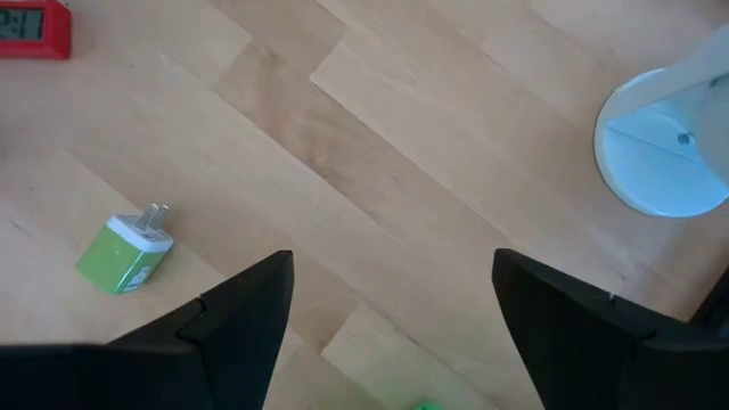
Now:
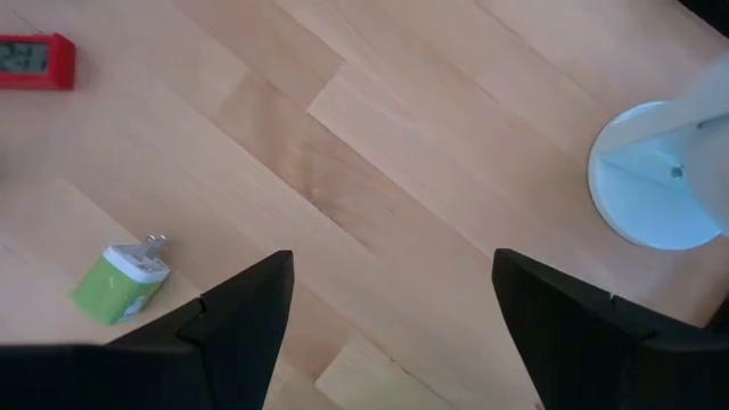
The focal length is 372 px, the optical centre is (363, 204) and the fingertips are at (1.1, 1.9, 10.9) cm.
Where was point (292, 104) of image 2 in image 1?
[294, 72]
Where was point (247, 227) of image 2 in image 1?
[252, 197]
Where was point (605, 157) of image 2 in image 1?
[611, 125]
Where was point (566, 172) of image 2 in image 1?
[572, 140]
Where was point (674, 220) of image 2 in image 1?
[681, 187]
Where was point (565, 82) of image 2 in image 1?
[571, 48]
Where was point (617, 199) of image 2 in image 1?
[624, 167]
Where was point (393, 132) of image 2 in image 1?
[397, 100]
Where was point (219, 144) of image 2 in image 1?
[221, 113]
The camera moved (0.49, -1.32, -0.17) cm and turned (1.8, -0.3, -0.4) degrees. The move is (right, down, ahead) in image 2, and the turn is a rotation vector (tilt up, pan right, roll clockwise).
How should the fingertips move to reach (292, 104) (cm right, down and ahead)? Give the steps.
Match in image 1: (294, 72)
Lens distortion: small
Without the rotation = (294, 72) rotated by (-1.8, 0.3, 0.4) degrees = (298, 85)
Disparity in y = 85 − 104 = -19 px
Pixels from centre = 85 − 204 = -119 px
Depth = (focal length × move down − pixels from centre × move ahead) / disparity = (372 × (-1.32) − (-119) × (-0.17)) / (-19) = (-491.04 − 20.23) / (-19) = -511.27 / (-19) = 26.9 cm
Right of the camera = (x − centre x) × depth / focal length = (292 − 363) × 26.9 / 372 = -5.1 cm
Down from the camera = (y − centre y) × depth / focal length = (104 − 204) × 26.9 / 372 = -7.2 cm
Offset = (right, down, depth) − fingertips = (-5.1, -7.2, 26.9) − (1.1, 1.9, 10.9) = (-6.2, -9.1, 16.0) cm
Is that point where the fingertips would close? no
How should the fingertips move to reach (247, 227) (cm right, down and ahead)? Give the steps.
Match in image 1: (252, 197)
Lens distortion: small
Without the rotation = (252, 197) rotated by (-1.8, 0.3, 0.4) degrees = (254, 208)
Disparity in y = 208 − 227 = -19 px
Pixels from centre = 208 − 204 = 4 px
Depth = (focal length × move down − pixels from centre × move ahead) / disparity = (372 × (-1.32) − 4 × (-0.17)) / (-19) = (-491.04 − (-0.68)) / (-19) = -490.36 / (-19) = 25.8 cm
Right of the camera = (x − centre x) × depth / focal length = (247 − 363) × 25.8 / 372 = -8.0 cm
Down from the camera = (y − centre y) × depth / focal length = (227 − 204) × 25.8 / 372 = 1.6 cm
Offset = (right, down, depth) − fingertips = (-8.0, 1.6, 25.8) − (1.1, 1.9, 10.9) = (-9.1, -0.3, 14.9) cm
Is that point where the fingertips would close? no
